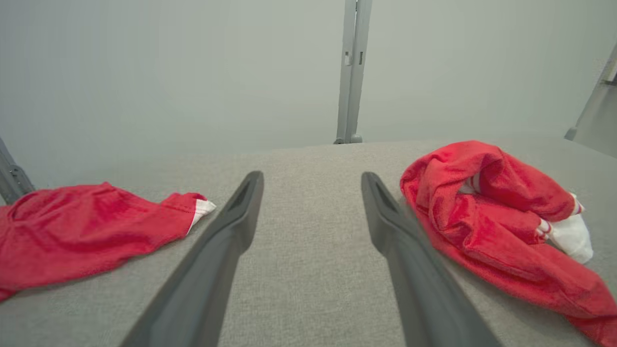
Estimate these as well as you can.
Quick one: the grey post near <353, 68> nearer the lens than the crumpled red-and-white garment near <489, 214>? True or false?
False
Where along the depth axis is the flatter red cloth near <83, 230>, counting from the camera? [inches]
Somewhere near 9.0 in.
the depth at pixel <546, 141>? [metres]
Around 0.503 m.
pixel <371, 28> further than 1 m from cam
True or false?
False
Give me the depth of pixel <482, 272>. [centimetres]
It's about 20.8 cm away.
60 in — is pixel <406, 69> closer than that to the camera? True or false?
True
